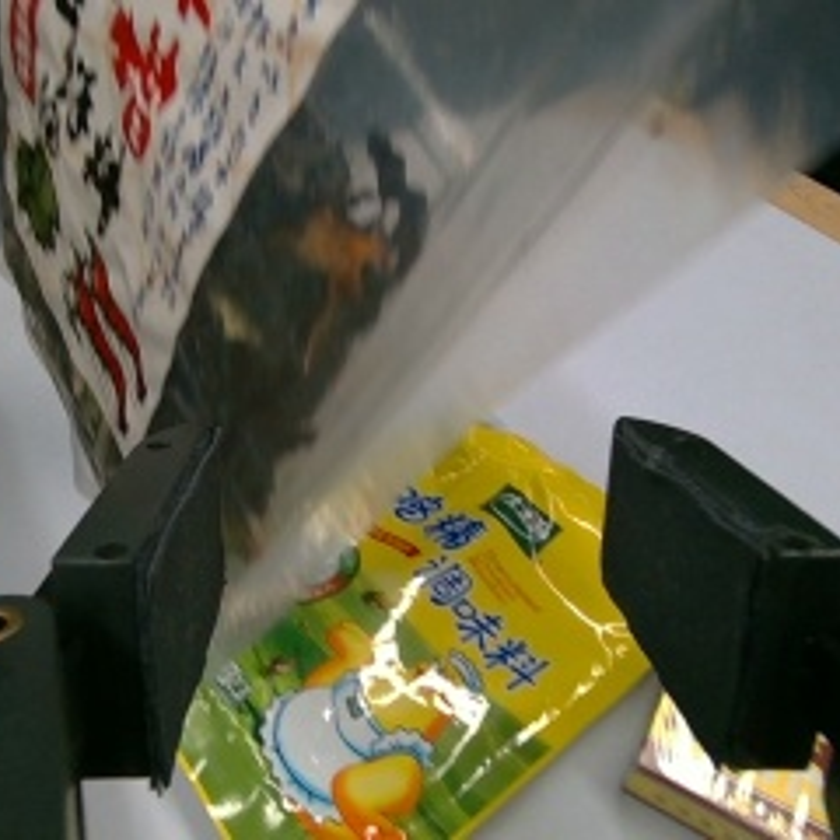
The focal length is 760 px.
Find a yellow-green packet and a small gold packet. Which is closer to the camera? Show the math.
Yellow-green packet: pixel (435, 645), depth ≈ 27.9 cm
Small gold packet: pixel (733, 789), depth ≈ 23.2 cm
Compare the depths: 23.2 < 27.9
Closer to the camera: small gold packet
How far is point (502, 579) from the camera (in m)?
0.299
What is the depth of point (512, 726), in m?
0.259
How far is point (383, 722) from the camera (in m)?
0.259
